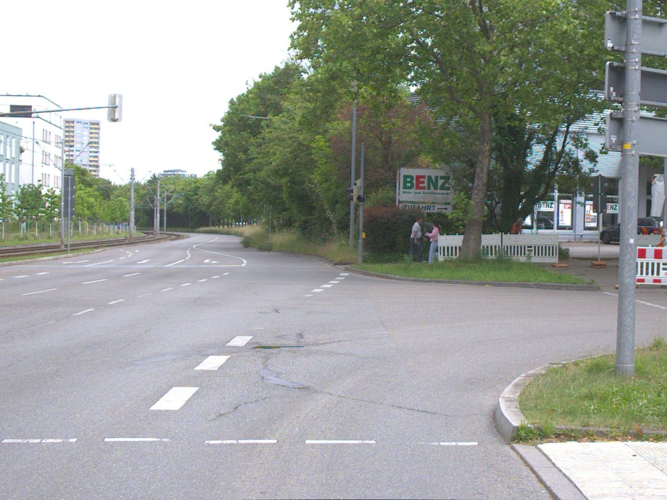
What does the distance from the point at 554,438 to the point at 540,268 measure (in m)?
33.3

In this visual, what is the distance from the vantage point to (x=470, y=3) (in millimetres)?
41071

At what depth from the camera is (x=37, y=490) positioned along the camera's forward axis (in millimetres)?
8390

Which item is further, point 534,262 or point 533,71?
point 534,262

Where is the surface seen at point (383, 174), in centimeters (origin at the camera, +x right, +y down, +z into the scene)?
(201, -300, 5709)

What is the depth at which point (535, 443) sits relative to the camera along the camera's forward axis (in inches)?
389

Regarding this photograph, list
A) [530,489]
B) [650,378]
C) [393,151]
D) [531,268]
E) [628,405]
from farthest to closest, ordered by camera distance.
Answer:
[393,151]
[531,268]
[650,378]
[628,405]
[530,489]

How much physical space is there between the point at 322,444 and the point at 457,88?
39.9 m

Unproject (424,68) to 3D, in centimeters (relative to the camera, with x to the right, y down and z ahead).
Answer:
(290, -573, 4531)

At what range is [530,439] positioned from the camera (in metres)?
9.93

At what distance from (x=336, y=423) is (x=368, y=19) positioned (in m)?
32.8

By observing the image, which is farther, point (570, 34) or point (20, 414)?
point (570, 34)

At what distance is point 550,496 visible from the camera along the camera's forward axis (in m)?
8.24

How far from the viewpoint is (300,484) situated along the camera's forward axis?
8.63m

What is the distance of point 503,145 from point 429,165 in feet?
43.4

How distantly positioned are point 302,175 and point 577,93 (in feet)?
99.6

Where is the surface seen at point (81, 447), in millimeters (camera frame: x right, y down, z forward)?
(-1740, 1355, 9893)

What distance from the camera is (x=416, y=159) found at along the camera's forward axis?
5155 cm

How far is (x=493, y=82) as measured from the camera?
152ft

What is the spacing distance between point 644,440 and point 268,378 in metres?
5.11

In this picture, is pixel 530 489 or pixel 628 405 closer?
pixel 530 489

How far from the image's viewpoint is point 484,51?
154 feet

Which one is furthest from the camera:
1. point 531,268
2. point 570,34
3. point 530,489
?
point 531,268
